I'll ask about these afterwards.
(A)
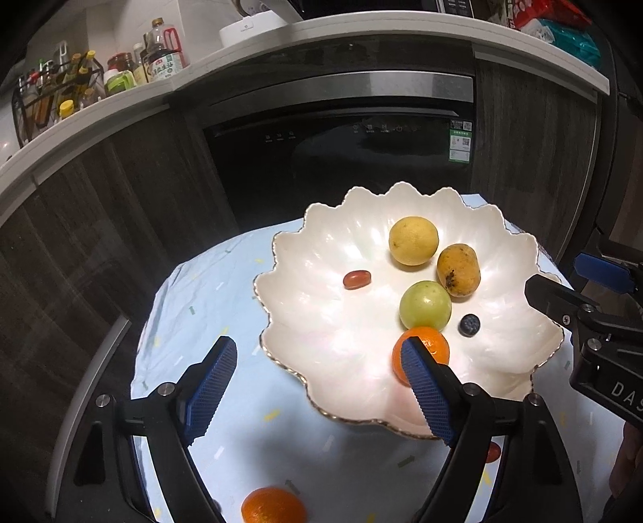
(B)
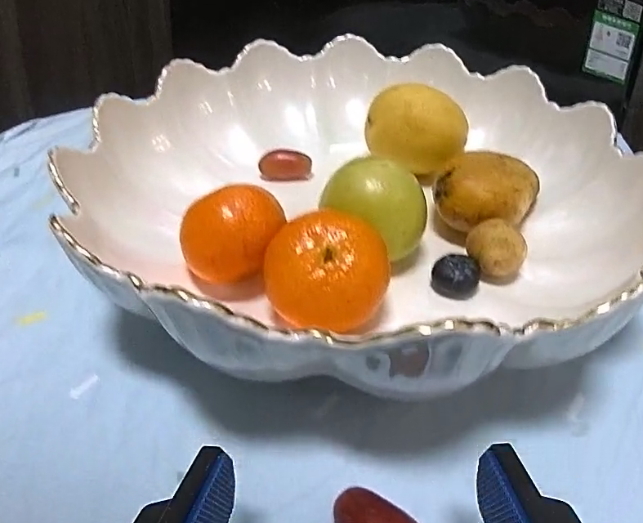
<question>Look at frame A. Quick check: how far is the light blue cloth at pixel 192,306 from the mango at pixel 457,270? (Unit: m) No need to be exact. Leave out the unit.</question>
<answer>0.31</answer>
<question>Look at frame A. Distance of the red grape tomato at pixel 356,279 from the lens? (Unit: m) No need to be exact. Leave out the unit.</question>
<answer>0.26</answer>
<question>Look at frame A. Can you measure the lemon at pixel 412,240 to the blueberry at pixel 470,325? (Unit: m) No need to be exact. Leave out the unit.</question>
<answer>0.10</answer>
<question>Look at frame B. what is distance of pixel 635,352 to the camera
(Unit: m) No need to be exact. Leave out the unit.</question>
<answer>0.19</answer>
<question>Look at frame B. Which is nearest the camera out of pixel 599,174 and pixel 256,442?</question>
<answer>pixel 256,442</answer>
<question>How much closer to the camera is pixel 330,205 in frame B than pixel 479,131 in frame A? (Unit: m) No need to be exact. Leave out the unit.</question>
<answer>0.11</answer>
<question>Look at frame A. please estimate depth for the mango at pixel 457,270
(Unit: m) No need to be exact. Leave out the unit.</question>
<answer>0.21</answer>
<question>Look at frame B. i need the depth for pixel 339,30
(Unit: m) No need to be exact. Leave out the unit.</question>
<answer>0.53</answer>
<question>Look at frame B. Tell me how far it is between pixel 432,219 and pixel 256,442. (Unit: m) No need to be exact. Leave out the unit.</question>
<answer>0.15</answer>
